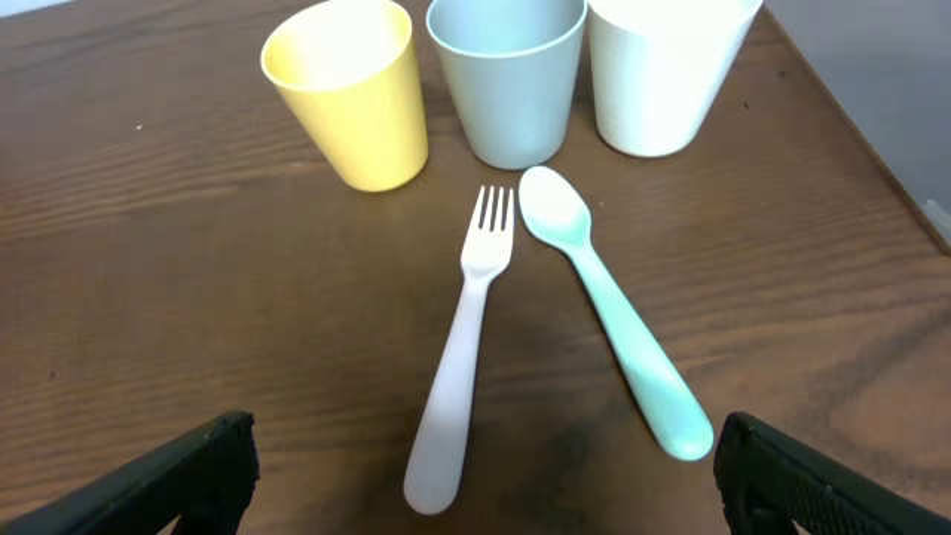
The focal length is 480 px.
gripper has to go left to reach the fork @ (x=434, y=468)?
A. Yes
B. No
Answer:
A. Yes
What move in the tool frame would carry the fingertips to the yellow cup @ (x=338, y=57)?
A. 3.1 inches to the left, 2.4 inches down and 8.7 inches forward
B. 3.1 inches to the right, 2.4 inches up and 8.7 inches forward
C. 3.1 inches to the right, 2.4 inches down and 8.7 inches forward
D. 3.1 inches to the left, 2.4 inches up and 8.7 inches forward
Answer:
D. 3.1 inches to the left, 2.4 inches up and 8.7 inches forward
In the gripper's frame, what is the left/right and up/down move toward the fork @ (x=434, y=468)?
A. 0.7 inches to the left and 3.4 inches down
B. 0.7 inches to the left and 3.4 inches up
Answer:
A. 0.7 inches to the left and 3.4 inches down
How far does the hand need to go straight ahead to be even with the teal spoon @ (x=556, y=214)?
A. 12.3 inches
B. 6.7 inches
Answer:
B. 6.7 inches
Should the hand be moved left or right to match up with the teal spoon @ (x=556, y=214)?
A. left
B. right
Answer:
B. right
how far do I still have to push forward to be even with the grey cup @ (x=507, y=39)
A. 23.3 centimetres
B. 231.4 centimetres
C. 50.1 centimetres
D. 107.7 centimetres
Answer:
A. 23.3 centimetres
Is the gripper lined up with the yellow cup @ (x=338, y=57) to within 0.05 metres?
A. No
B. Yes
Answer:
A. No
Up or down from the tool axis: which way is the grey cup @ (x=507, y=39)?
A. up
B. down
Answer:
A. up
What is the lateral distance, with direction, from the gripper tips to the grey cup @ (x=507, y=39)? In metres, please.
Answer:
0.016 metres to the right
